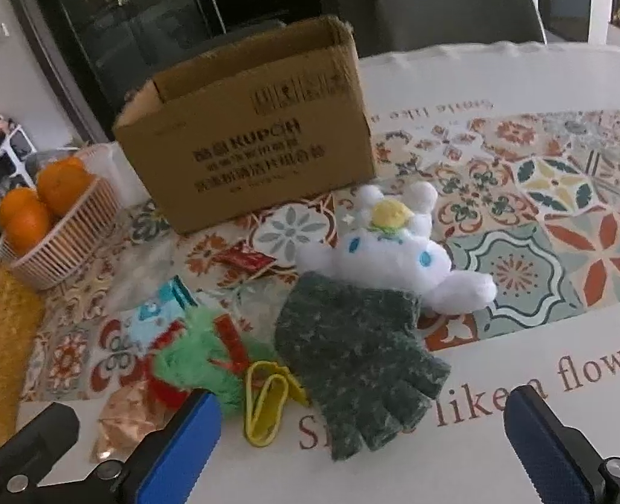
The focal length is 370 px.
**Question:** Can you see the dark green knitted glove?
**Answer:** Yes.

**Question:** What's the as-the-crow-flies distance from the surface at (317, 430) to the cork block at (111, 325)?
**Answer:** I can't tell, because I don't see any cork block.

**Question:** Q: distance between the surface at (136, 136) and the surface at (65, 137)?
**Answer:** About 170.7 centimetres.

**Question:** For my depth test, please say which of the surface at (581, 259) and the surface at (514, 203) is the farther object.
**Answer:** The surface at (514, 203).

